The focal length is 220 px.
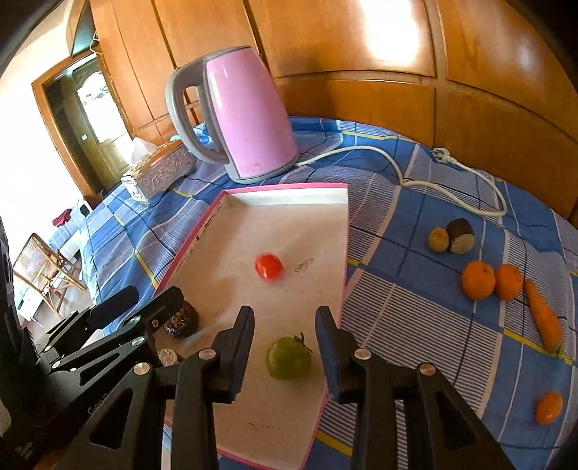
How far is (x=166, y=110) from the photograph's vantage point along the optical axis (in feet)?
2.32

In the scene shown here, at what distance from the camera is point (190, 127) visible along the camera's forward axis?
10.64 inches

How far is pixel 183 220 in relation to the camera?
348 mm

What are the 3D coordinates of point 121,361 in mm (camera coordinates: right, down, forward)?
(-69, 46, 67)

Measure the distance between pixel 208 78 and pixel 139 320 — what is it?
1.075ft

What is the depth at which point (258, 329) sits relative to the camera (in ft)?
0.63

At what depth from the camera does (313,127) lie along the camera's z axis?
43.6cm

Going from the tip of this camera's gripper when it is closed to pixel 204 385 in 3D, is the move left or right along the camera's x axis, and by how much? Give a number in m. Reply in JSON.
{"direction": "left", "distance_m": 0.028}

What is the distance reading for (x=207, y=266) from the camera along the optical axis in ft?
0.84

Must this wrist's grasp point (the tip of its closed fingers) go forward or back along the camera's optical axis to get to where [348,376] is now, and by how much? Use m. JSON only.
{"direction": "back", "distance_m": 0.060}

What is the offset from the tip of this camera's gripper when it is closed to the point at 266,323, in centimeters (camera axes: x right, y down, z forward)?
(-1.6, 2.8, 6.4)

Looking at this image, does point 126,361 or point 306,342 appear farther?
point 306,342

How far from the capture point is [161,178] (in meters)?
0.45

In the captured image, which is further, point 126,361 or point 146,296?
point 146,296

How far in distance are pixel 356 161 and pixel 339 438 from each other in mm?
366

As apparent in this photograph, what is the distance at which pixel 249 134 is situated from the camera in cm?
31.2

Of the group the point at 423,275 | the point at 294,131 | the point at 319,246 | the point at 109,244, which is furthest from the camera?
the point at 294,131

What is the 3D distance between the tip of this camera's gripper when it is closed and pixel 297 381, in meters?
0.07

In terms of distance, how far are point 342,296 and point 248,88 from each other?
0.31 meters

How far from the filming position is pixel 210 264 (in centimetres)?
25.9

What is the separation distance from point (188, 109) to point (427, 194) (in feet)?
2.65

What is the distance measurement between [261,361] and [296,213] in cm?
18.6

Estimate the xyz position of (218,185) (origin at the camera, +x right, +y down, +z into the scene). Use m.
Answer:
(-0.128, -0.130, 0.406)

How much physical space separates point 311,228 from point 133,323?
0.21m

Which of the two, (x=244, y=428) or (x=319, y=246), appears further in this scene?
(x=319, y=246)

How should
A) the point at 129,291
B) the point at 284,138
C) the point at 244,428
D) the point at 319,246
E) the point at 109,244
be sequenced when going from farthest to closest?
the point at 109,244
the point at 284,138
the point at 319,246
the point at 129,291
the point at 244,428

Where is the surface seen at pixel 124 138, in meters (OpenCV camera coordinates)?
(-2.541, -1.811, 2.511)
